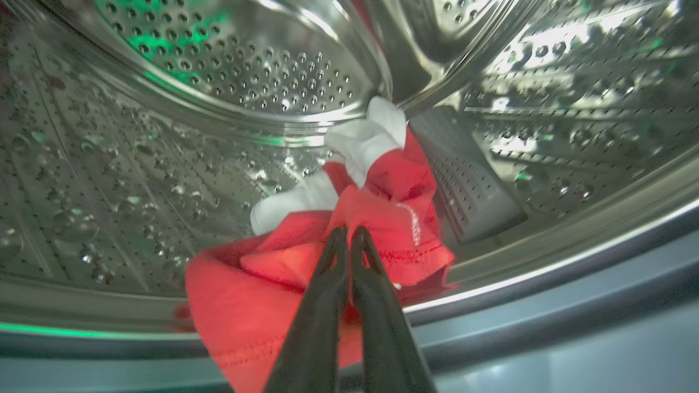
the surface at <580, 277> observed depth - 10.9 centimetres
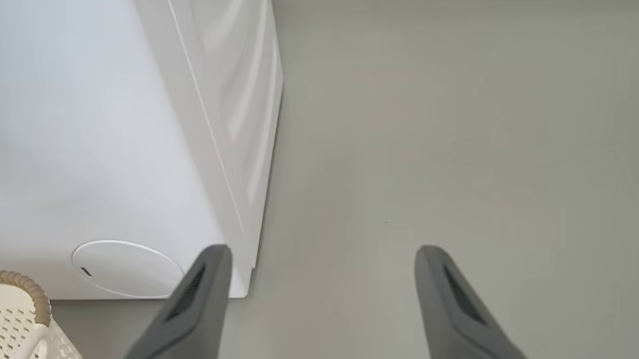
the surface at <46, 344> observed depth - 35.3 centimetres
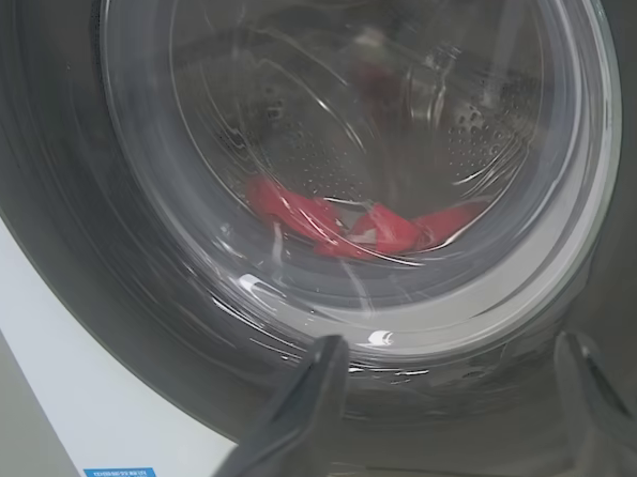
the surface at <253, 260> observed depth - 45.2 centimetres
